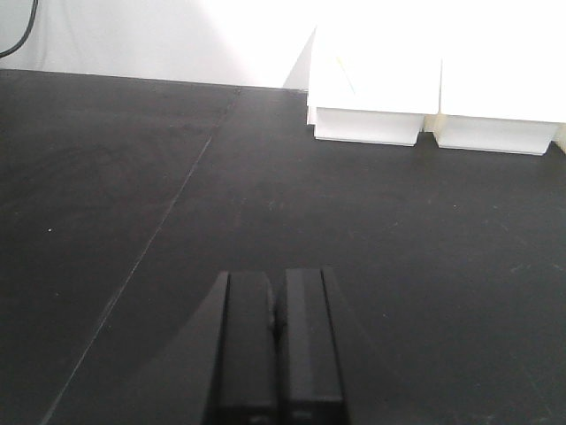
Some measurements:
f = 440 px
Q: distance from the surface at (558, 116) to the surface at (71, 17)? No need to be exact.
A: 0.74 metres
Q: How far apart, point to point, are the surface at (334, 369) and the surface at (48, 368)? No need to be exact.
A: 0.26 metres
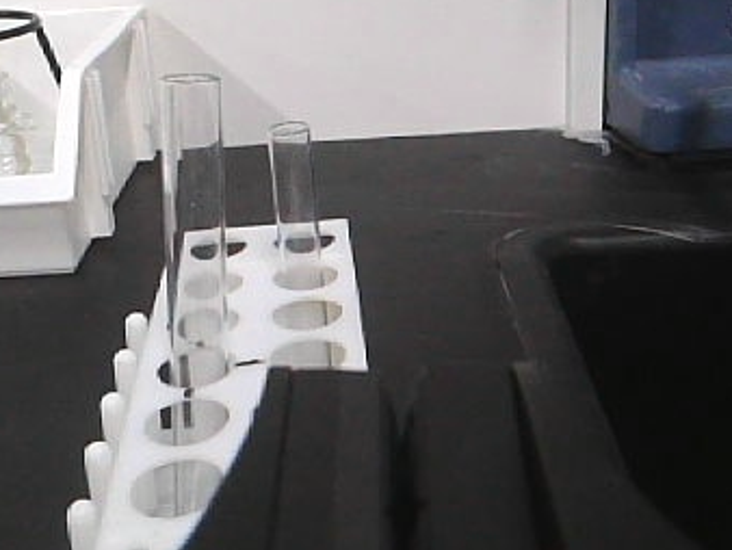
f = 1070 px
Q: distance from the surface at (665, 299) to the surface at (96, 113)? No need to be exact.
A: 0.35 metres
Q: How far apart, point to point, are the surface at (633, 522) and the surface at (551, 221)? No need to be exact.
A: 0.58 metres
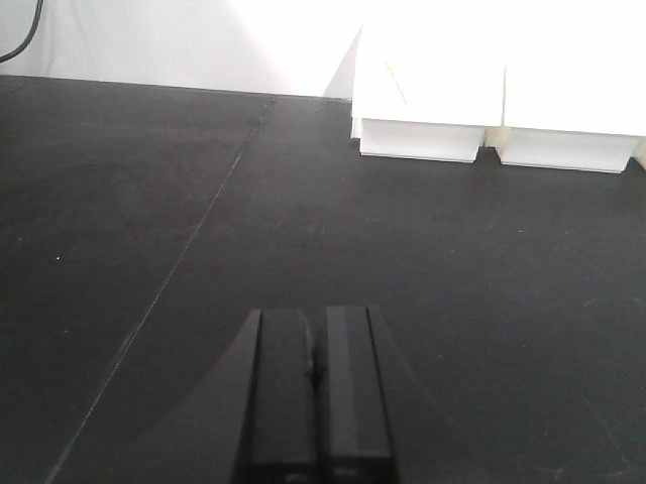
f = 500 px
Q: distance from the surface at (445, 389) to the surface at (418, 162)? No need to be exact.
A: 0.31 metres
Q: How far apart, point to point, are the surface at (168, 426) and the surface at (23, 73)? No need to be exact.
A: 0.89 metres
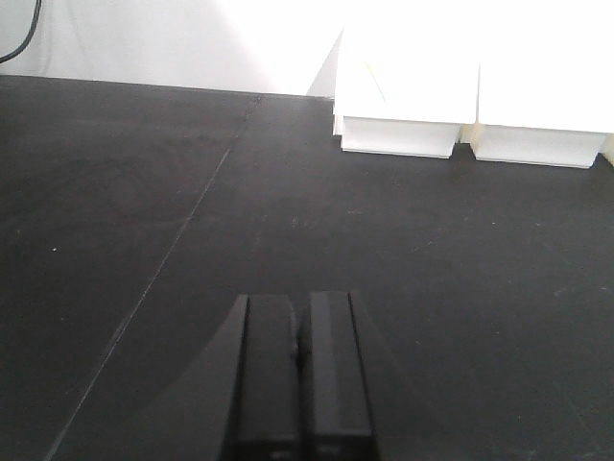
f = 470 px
Q: distance from the surface at (548, 270) to the surface at (243, 188)? No need to be exact.
A: 0.29 metres
Q: How far apart, point to point, are the surface at (573, 403) and the surface at (357, 287)? No need to be exact.
A: 0.15 metres
